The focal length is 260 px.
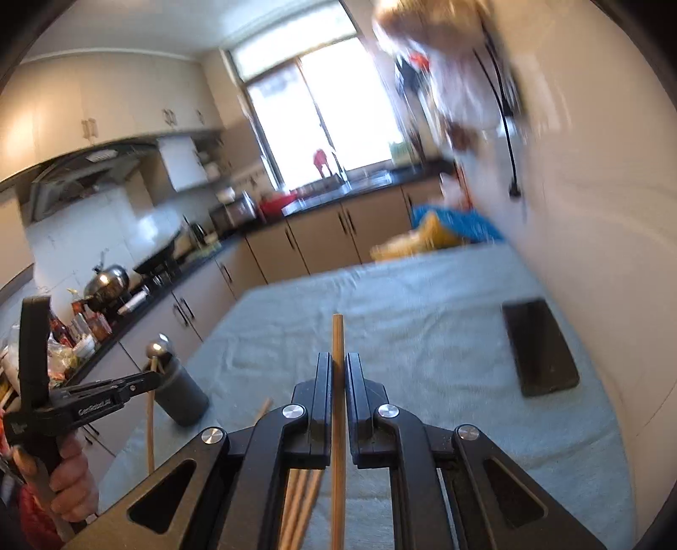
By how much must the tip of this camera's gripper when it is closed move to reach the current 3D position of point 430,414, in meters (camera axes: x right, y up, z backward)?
(0.104, -0.096, -0.115)

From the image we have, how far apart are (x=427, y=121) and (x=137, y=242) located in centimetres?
218.2

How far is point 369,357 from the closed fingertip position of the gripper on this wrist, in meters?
0.241

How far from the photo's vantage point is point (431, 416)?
0.241m

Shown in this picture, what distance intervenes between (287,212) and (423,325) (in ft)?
4.838

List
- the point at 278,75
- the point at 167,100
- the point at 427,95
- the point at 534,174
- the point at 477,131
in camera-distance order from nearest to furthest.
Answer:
the point at 534,174, the point at 477,131, the point at 427,95, the point at 167,100, the point at 278,75

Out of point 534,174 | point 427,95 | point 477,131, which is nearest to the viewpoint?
point 534,174

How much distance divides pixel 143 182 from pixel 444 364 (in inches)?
84.45

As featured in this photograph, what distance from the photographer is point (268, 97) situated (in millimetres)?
1766

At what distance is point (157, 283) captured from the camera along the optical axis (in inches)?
45.55

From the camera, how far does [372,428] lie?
2.91 inches

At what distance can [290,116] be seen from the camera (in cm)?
183.3

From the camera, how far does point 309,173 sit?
6.813 ft

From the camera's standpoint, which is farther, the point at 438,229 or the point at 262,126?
the point at 262,126

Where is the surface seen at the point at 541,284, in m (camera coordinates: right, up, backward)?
(0.350, 0.013, -0.334)

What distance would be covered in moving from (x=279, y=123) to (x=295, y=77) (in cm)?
45.9

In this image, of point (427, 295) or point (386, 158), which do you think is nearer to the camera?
point (427, 295)

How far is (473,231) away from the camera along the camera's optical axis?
772mm

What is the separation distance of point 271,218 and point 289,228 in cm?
18.1

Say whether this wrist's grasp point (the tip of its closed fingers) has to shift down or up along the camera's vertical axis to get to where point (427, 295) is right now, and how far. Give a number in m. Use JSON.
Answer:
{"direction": "up", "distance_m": 0.030}

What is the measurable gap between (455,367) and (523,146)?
20.23 inches

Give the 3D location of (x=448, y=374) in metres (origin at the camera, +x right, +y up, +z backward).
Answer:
(0.139, -0.099, -0.282)

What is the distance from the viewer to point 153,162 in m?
1.335

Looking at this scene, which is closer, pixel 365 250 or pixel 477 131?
pixel 477 131

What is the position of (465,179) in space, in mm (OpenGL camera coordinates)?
(653, 560, -1083)

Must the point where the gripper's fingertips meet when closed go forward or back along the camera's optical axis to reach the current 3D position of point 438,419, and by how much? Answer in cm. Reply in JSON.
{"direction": "forward", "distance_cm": 10.6}

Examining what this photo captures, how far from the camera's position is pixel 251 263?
1.767m
